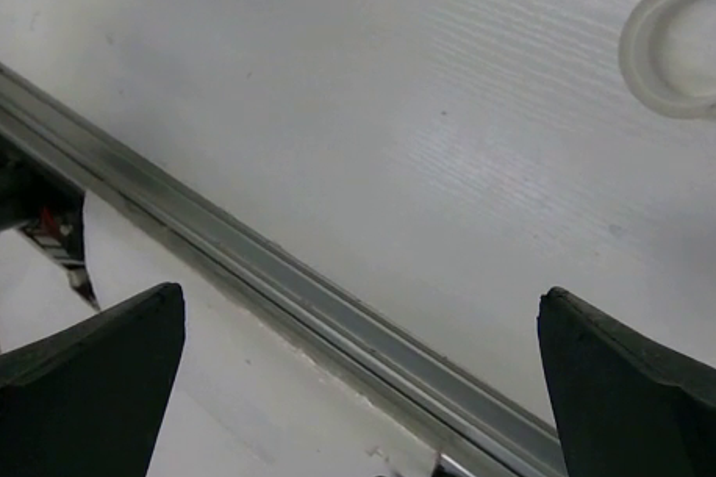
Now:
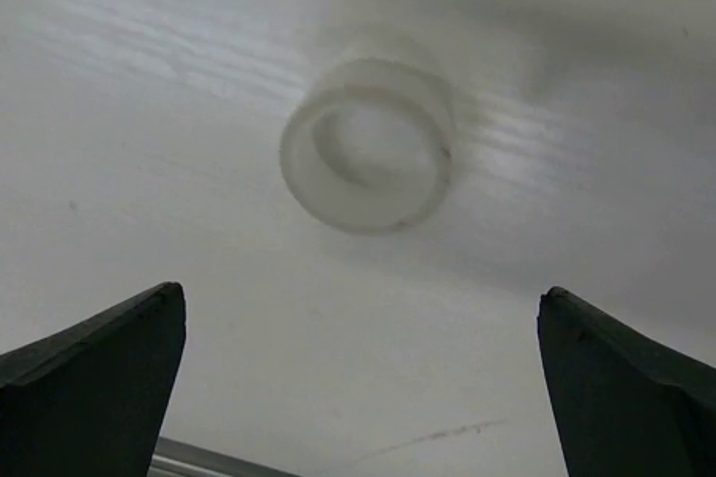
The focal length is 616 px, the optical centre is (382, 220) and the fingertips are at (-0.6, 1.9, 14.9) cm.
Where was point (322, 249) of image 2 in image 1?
[632, 132]
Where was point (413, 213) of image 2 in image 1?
out of view
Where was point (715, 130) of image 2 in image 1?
out of view
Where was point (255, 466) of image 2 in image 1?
[518, 426]
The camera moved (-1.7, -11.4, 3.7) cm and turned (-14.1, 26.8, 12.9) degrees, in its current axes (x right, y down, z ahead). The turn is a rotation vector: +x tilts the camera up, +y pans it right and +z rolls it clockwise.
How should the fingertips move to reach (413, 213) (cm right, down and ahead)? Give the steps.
Match in image 1: out of view, so can't triangulate
Depth: about 18.8 cm
Right of the camera = (x - centre x) * depth / focal length = (413 - 382) * 18.8 / 616 = 0.9 cm
Down from the camera = (y - centre y) * depth / focal length = (213 - 220) * 18.8 / 616 = -0.2 cm
Offset = (right, down, depth) - fingertips = (0.9, -0.2, 18.8) - (-0.6, 1.9, 14.9) = (1.5, -2.1, 3.9) cm
If I closed now, would that point be between the fingertips? no
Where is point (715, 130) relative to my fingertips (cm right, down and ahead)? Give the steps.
Match in image 1: out of view, so can't triangulate
Depth: about 17.2 cm
Right of the camera = (x - centre x) * depth / focal length = (715 - 382) * 17.2 / 616 = 9.3 cm
Down from the camera = (y - centre y) * depth / focal length = (130 - 220) * 17.2 / 616 = -2.5 cm
Offset = (right, down, depth) - fingertips = (9.3, -2.5, 17.2) - (-0.6, 1.9, 14.9) = (9.9, -4.4, 2.3) cm
If I closed now, would that point be between the fingertips? no
